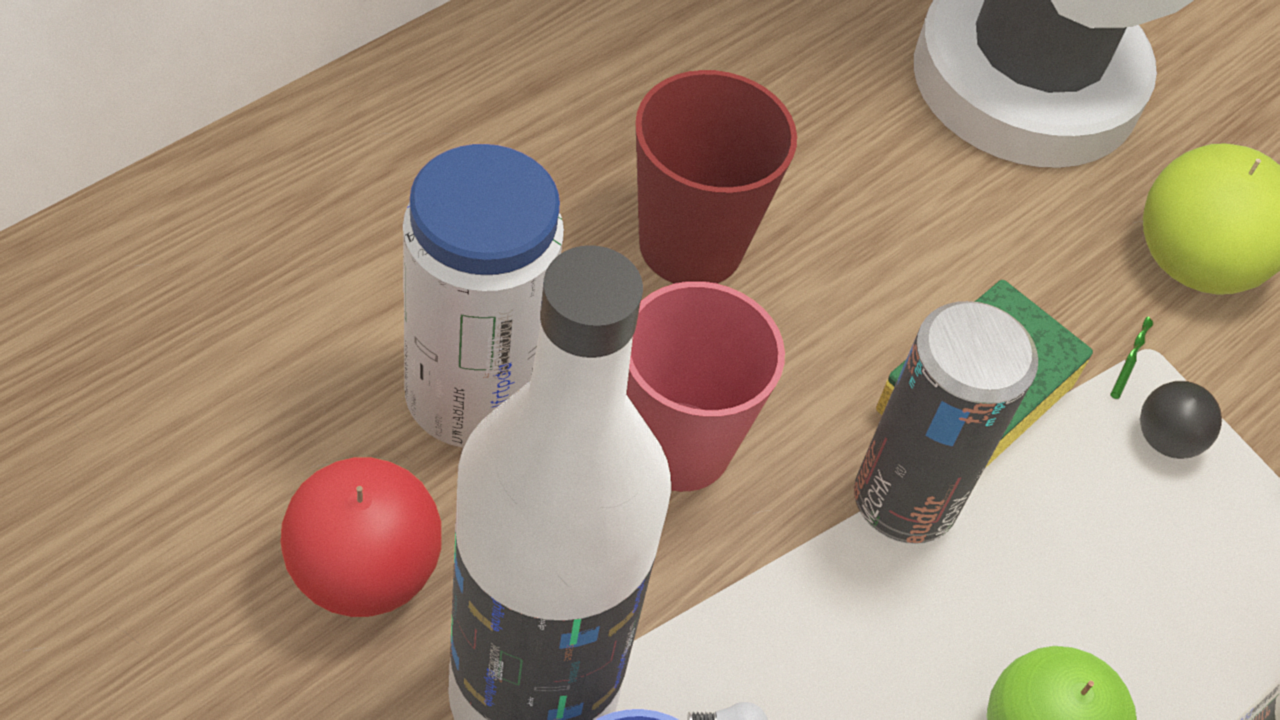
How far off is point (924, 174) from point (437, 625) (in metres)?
0.390

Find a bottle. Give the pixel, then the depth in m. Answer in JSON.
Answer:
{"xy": [558, 513], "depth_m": 0.558}

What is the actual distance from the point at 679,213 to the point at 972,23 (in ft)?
0.854

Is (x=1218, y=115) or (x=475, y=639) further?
(x=1218, y=115)

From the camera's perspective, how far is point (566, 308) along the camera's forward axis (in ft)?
1.617

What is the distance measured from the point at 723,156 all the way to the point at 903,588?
248mm

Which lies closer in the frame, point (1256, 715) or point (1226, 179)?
point (1256, 715)

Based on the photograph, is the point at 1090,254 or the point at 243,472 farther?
the point at 1090,254

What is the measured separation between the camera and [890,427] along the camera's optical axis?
2.479 feet

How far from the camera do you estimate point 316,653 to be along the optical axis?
74.4 centimetres

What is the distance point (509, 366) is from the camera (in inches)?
29.70

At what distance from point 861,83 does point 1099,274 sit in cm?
18.1

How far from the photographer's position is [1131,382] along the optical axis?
88.0 centimetres

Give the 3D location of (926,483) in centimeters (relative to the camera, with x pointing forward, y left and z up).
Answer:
(75.9, -13.1, -5.6)

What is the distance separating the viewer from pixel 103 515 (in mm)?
770

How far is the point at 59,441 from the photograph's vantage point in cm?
79.0

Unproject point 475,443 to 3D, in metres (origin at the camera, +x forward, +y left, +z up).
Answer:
(0.584, 0.058, -0.029)

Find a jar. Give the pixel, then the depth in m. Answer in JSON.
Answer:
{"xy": [474, 283], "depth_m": 0.701}

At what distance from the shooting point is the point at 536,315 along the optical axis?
2.412 feet
